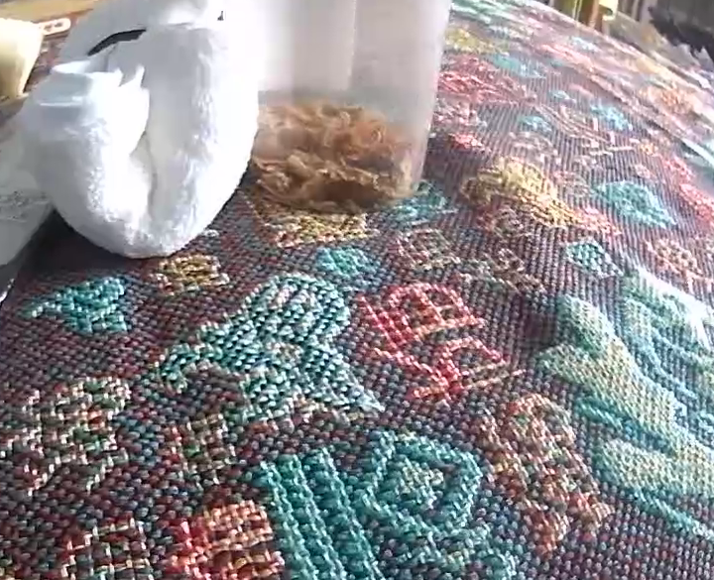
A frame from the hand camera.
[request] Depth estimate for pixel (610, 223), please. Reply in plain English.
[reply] Roughly 26.8 cm from the viewpoint.
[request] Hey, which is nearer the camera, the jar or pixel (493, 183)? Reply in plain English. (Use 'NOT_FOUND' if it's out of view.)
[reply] The jar is nearer.
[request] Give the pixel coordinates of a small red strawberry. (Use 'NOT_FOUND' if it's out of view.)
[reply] NOT_FOUND
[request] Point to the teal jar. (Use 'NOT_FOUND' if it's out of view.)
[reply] NOT_FOUND
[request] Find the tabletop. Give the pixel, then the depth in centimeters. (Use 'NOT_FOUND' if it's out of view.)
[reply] (545, 329), 19.5 cm
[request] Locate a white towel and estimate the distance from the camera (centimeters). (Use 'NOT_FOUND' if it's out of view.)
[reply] (149, 141), 17.9 cm
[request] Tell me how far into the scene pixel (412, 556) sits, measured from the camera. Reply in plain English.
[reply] Depth: 12.5 cm.
